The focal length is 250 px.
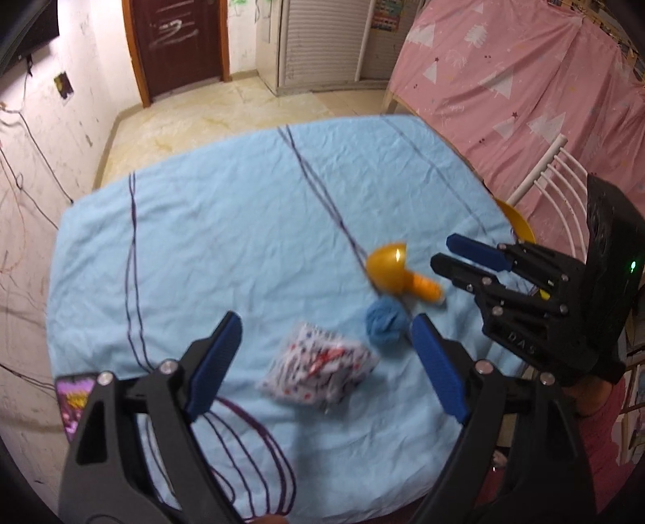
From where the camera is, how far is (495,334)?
4.53 inches

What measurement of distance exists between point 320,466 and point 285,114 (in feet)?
6.23

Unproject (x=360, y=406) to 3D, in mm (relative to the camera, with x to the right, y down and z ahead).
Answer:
(25, 109, 154)

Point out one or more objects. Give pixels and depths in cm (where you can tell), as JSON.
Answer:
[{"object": "crumpled white printed wrapper", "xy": [321, 373], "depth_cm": 13.6}, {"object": "white chair", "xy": [552, 177]}, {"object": "pink sheet", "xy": [524, 81]}, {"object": "blue cloth", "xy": [226, 226], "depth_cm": 21.5}, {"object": "large yellow bowl", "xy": [518, 224], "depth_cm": 47.0}, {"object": "blue crumpled wad", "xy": [386, 321], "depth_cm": 15.9}]

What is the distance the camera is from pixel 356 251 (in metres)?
0.22

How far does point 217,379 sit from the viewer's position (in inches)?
3.20

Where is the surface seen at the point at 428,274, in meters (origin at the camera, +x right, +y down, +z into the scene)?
(0.095, 0.019, 0.219)

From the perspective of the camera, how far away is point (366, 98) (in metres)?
1.87

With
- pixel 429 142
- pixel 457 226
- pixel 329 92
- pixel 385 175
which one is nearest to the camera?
pixel 457 226

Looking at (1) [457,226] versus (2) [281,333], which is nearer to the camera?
(2) [281,333]

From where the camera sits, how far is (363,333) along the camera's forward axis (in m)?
0.18

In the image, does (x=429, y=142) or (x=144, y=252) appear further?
(x=429, y=142)

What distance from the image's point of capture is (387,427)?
147 millimetres

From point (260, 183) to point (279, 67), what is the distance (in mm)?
1873

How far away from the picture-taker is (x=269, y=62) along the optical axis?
1544mm

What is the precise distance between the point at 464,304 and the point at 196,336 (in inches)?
9.13

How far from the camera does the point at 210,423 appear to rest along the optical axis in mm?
133

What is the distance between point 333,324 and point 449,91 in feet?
5.15
